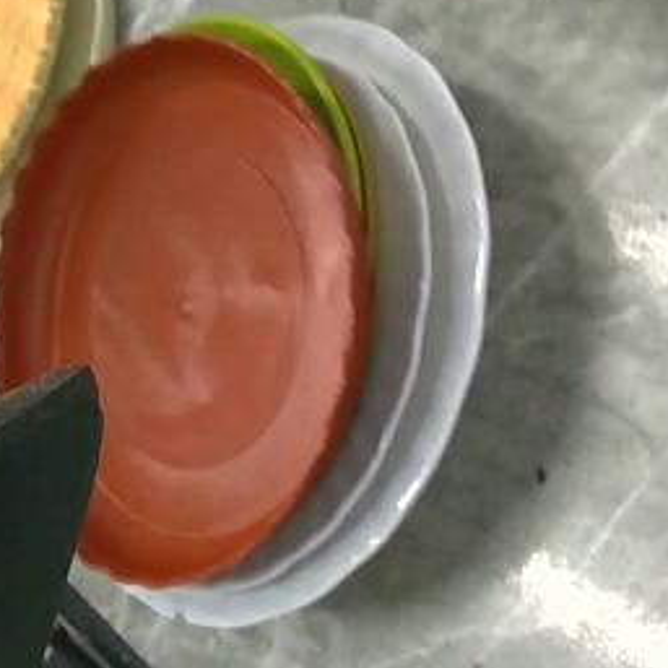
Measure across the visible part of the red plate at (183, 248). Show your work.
Actual size ≈ 17.3 cm
Edges: (179, 37), (179, 583)
Size in pixels = 583 - 37 = 546 px
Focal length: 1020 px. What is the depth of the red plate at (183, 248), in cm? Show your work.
Depth = focal length · actual size / size in pixels = 1020 · 17.3 / 546 = 32.3 cm
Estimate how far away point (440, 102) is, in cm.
31.1
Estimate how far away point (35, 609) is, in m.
0.126
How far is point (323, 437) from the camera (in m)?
0.279
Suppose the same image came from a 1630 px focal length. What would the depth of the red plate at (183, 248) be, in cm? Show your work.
Depth = focal length · actual size / size in pixels = 1630 · 17.3 / 546 = 51.6 cm
